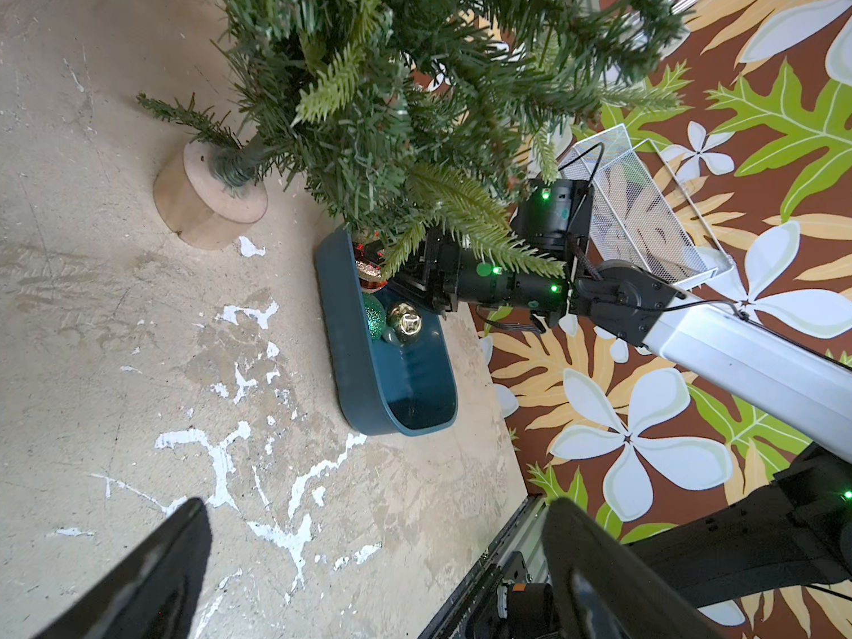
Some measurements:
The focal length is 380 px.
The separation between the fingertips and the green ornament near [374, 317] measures 308 millimetres.
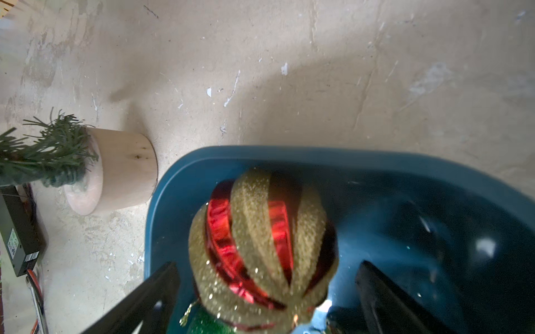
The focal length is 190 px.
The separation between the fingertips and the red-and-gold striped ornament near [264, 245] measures 34 millimetres.
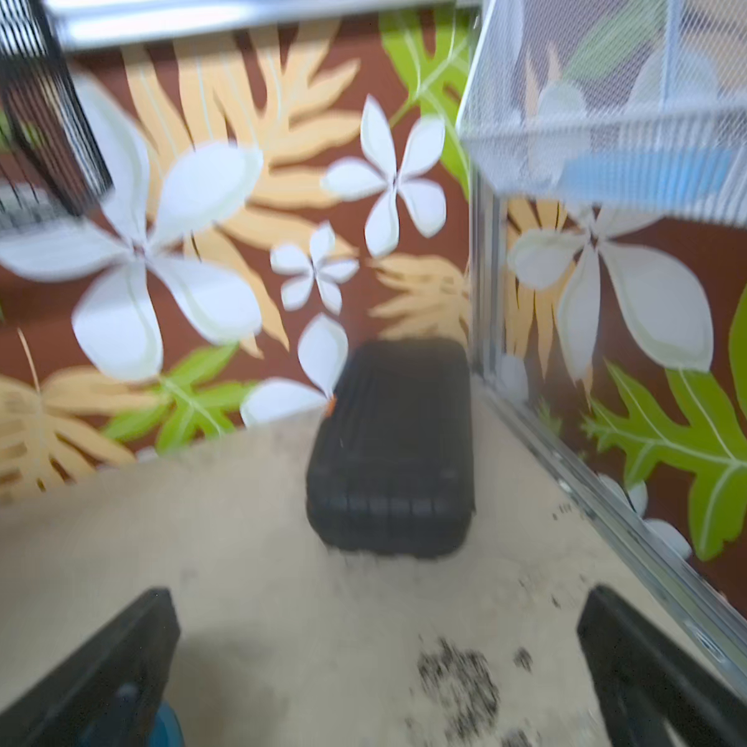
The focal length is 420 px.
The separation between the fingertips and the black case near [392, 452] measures 259 millimetres.
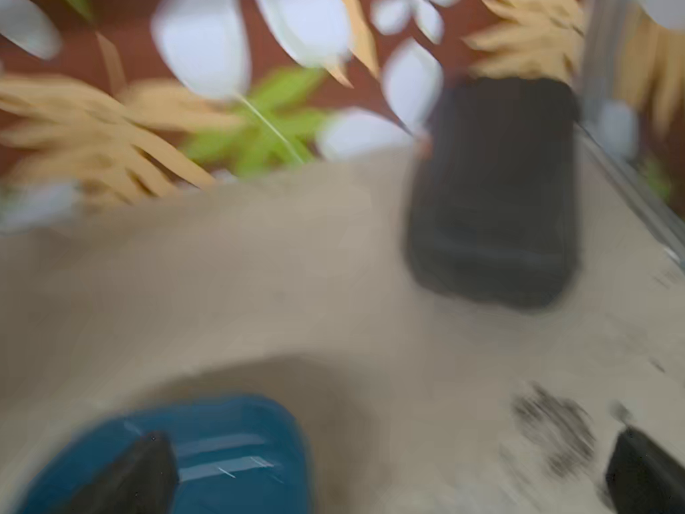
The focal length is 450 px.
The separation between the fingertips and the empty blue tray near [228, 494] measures 258 millimetres.
